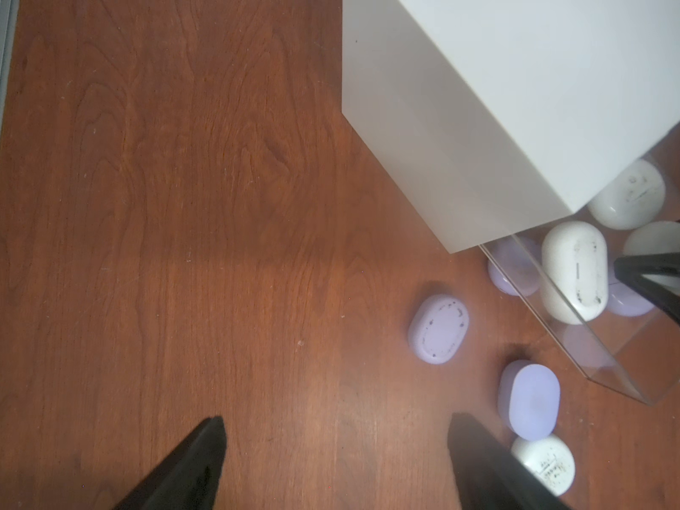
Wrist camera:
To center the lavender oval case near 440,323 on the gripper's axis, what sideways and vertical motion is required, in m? right 0.084 m and down 0.065 m
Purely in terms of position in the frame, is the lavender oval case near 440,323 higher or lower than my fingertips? higher
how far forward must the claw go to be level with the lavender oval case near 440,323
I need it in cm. about 12.9 cm
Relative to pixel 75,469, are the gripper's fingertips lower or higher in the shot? higher
